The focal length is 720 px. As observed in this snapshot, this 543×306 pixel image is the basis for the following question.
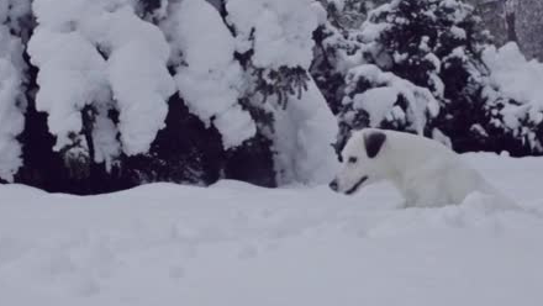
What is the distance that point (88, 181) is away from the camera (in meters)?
6.68

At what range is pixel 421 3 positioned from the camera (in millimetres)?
11169

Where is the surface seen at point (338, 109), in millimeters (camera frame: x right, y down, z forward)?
(964, -628, 10247)

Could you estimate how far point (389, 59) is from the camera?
10990mm

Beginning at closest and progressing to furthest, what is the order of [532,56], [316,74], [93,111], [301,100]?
[93,111] → [301,100] → [316,74] → [532,56]

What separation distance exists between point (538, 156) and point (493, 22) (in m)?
13.6

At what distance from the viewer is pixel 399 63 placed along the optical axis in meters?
10.8

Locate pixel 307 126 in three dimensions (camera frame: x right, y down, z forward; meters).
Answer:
(0.37, -0.27, 7.19)

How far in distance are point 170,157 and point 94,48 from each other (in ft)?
4.66

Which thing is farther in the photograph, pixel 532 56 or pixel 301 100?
pixel 532 56

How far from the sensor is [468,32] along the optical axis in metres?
11.4

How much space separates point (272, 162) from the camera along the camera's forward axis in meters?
7.28

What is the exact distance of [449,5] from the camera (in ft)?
37.0

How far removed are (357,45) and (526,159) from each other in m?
3.07

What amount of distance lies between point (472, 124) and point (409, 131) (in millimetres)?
1729

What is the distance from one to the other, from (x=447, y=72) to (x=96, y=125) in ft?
21.5

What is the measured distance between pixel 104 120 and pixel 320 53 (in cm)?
430

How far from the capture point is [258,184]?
7.19m

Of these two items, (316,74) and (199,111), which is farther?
(316,74)

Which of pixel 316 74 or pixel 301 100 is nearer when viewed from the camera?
pixel 301 100

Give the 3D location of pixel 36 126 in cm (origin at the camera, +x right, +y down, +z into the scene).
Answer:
(-214, -24, 659)

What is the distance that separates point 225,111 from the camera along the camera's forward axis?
21.3ft

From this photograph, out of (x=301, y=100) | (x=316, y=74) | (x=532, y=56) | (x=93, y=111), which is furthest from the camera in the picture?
(x=532, y=56)
